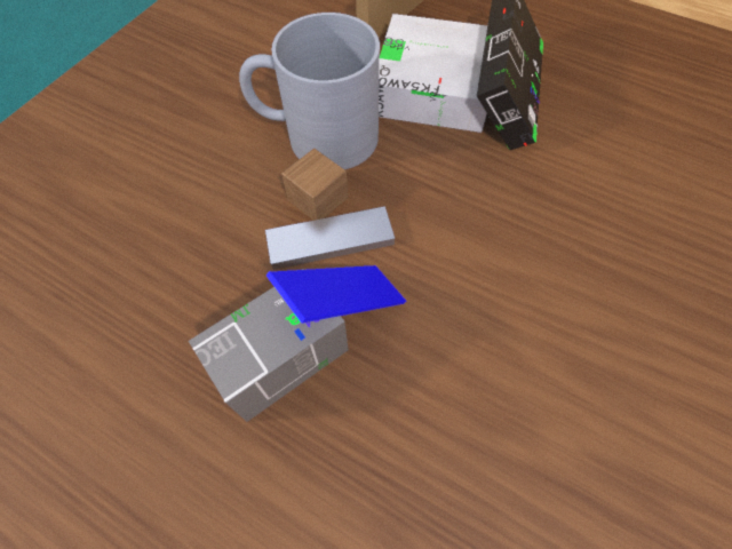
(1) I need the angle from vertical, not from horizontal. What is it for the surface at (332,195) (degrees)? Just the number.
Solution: 0
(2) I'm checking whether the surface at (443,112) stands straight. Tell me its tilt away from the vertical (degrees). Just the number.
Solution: 0
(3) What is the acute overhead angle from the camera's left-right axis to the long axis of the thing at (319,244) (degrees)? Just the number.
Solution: 13
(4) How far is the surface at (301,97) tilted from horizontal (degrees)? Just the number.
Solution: 90
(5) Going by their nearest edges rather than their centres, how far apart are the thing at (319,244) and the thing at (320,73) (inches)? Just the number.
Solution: 2.2
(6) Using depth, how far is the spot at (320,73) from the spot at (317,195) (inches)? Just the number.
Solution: 5.4
